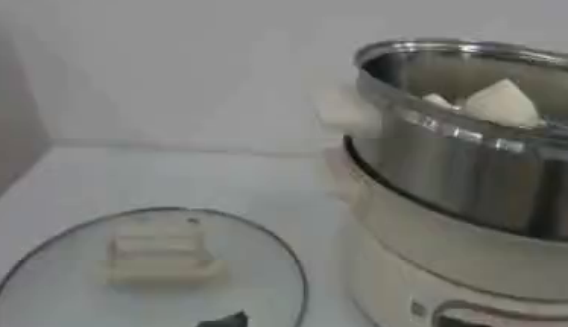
1. Between the cover near [145, 300] and the point at [289, 236], what's the distance?
1) 273 millimetres 2) 180 millimetres 3) 119 millimetres 4) 79 millimetres
2
2. For the log: distance between the point at [91, 318] and the point at [81, 260]?
1) 91 millimetres 2) 182 millimetres
1
3. How far back from the lens is the cover near [145, 300]?
1) 304 millimetres 2) 195 millimetres 3) 475 millimetres
3
4. Determine whether the point at [313, 213] or the point at [91, 318] is closer to the camera.
1) the point at [91, 318] 2) the point at [313, 213]
1
5. The point at [313, 213] from the point at [454, 6], distance?
1) 134 millimetres 2) 84 millimetres 3) 213 millimetres 4) 340 millimetres
4
6. what's the gap in depth from the point at [81, 260] to the point at [271, 99]
1) 747 millimetres 2) 408 millimetres 3) 223 millimetres 4) 122 millimetres
3
